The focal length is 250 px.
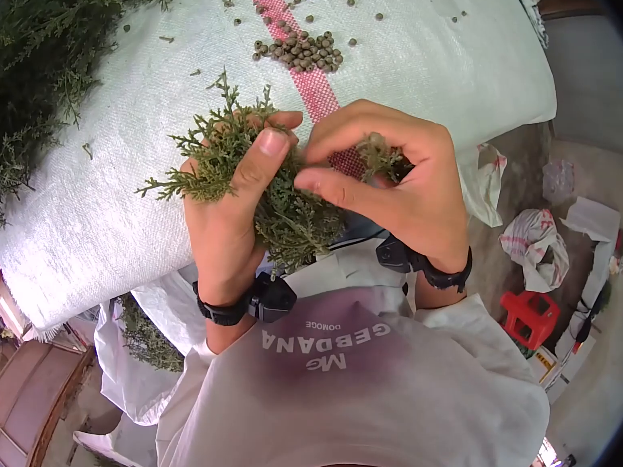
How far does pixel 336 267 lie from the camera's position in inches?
14.27

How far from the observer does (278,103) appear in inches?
7.54

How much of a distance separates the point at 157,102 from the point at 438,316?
40.2 centimetres

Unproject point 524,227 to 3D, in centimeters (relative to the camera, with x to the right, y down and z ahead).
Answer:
(133.9, -3.4, 111.5)

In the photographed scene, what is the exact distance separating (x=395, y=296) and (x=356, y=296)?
0.070m

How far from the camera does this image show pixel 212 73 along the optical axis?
0.172 m

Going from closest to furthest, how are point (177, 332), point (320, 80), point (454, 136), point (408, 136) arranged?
point (408, 136)
point (320, 80)
point (454, 136)
point (177, 332)

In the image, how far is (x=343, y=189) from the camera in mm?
143

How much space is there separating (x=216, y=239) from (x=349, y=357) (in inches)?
7.76

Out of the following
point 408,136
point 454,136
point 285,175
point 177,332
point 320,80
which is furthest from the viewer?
point 177,332

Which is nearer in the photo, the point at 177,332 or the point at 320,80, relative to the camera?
the point at 320,80

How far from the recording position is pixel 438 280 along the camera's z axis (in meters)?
0.211

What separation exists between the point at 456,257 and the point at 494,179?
1.845ft

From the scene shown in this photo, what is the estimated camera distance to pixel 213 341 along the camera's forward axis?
267 mm

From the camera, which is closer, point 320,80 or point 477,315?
point 320,80

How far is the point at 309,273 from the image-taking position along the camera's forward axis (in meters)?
0.346

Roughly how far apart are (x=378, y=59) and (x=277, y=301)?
0.813 feet

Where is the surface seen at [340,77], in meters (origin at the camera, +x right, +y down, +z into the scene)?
(0.028, -0.141, 0.192)

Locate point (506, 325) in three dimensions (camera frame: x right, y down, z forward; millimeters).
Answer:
(1607, 744, 1444)

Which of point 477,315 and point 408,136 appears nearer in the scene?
point 408,136

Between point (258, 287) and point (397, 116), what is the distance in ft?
0.599

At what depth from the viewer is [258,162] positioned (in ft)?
0.401

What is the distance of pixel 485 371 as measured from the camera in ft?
0.549
